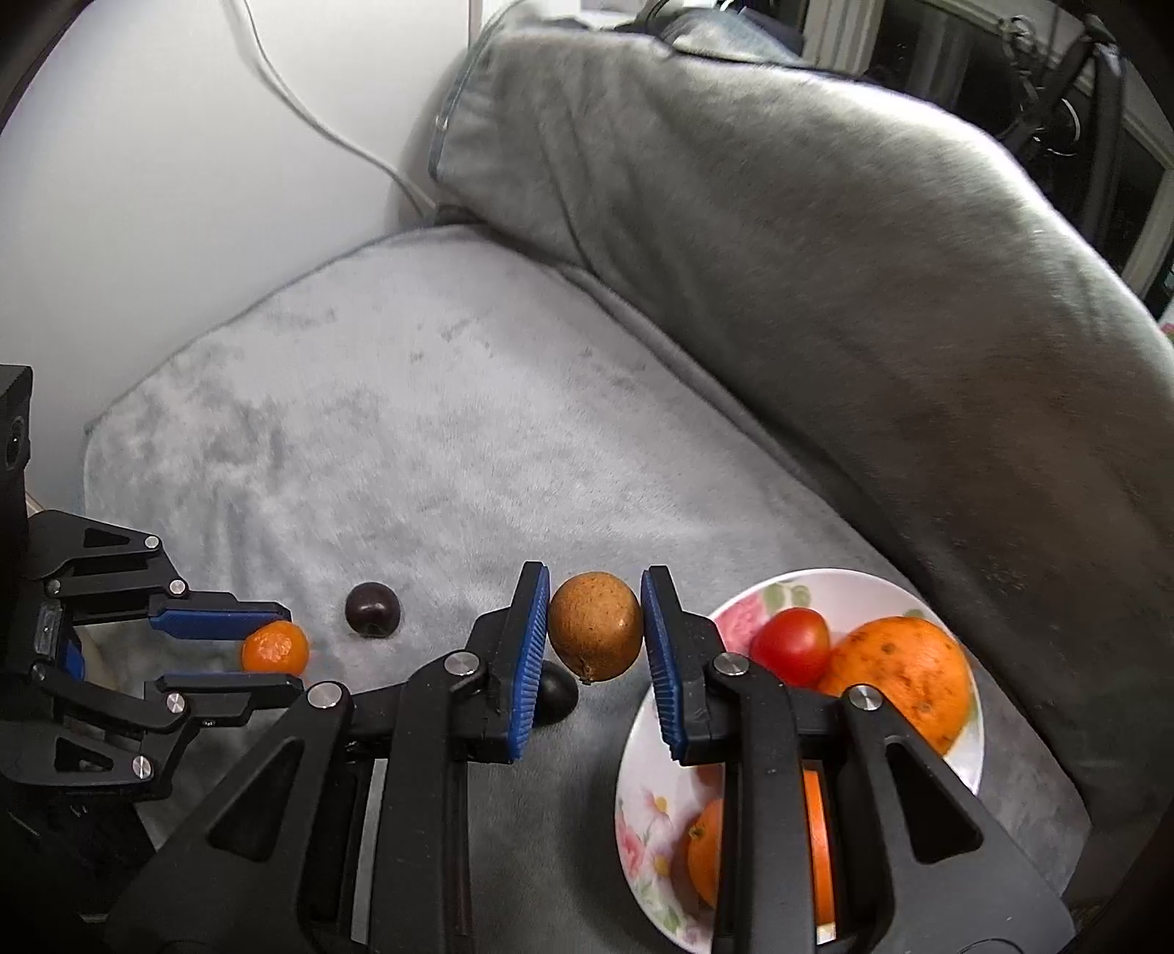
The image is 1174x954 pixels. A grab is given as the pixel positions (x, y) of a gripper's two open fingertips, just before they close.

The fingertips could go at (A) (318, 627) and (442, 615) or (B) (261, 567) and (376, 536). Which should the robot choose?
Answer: A

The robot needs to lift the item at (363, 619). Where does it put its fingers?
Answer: [[345, 652], [407, 574]]

